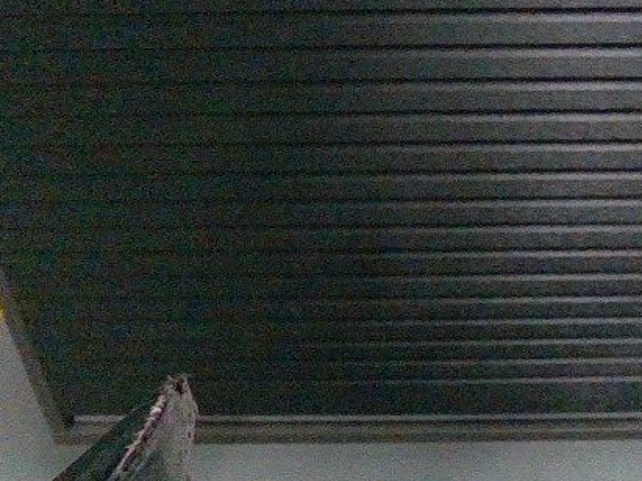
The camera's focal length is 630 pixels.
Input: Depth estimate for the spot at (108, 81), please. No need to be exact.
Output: 45 cm
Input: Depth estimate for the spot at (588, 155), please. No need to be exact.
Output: 43 cm
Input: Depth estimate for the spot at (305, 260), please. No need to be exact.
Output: 50 cm
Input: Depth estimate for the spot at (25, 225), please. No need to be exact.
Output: 52 cm
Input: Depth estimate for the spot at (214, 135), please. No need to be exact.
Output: 46 cm
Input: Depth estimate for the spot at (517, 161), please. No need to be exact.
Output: 44 cm
